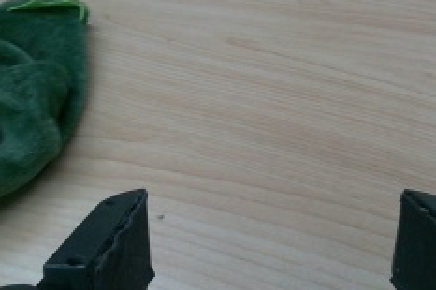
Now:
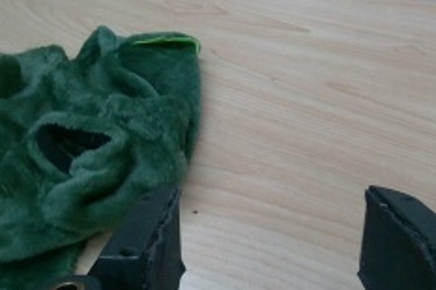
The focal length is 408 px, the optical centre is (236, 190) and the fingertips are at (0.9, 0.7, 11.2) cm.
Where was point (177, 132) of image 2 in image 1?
[46, 98]
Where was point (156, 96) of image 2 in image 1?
[28, 63]
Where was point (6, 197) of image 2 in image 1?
out of view
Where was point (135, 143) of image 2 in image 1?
[0, 114]
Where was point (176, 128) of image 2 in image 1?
[46, 94]
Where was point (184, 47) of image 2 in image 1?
[66, 11]
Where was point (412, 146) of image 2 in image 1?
[313, 96]
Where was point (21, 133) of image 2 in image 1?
out of view
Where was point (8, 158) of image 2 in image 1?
out of view
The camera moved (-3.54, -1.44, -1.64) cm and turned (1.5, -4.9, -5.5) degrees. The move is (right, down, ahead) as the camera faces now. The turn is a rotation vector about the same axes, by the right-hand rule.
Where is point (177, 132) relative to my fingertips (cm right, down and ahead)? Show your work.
Same point in image 1: (46, 98)
Lens distortion: small
Without the rotation = (46, 98) rotated by (-1.5, 4.9, 5.5) degrees = (97, 97)
Disparity in x = 97 - 177 = -80 px
Pixels from centre = 97 - 236 = -139 px
Depth = (focal length · move right - pixels from centre · move ahead) / disparity = (408 · (-3.54) - (-139) · (-1.64)) / (-80) = (-1444.32 - 227.96) / (-80) = -1672.28 / (-80) = 20.9 cm
Right of the camera = (x - centre x) · depth / focal length = (177 - 236) · 20.9 / 408 = -3.0 cm
Down from the camera = (y - centre y) · depth / focal length = (132 - 190) · 20.9 / 408 = -3.0 cm
Offset = (right, down, depth) - fingertips = (-3.0, -3.0, 20.9) - (0.9, 0.7, 11.2) = (-3.9, -3.7, 9.7) cm
Is that point where the fingertips would close? no
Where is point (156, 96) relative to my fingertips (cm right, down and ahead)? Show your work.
Same point in image 1: (28, 63)
Lens distortion: small
Without the rotation = (28, 63) rotated by (-1.5, 4.9, 5.5) degrees = (83, 62)
Disparity in x = 83 - 156 = -73 px
Pixels from centre = 83 - 236 = -153 px
Depth = (focal length · move right - pixels from centre · move ahead) / disparity = (408 · (-3.54) - (-153) · (-1.64)) / (-73) = (-1444.32 - 250.92) / (-73) = -1695.24 / (-73) = 23.2 cm
Right of the camera = (x - centre x) · depth / focal length = (156 - 236) · 23.2 / 408 = -4.5 cm
Down from the camera = (y - centre y) · depth / focal length = (96 - 190) · 23.2 / 408 = -5.3 cm
Offset = (right, down, depth) - fingertips = (-4.5, -5.3, 23.2) - (0.9, 0.7, 11.2) = (-5.4, -6.0, 12.0) cm
Is that point where the fingertips would close? no
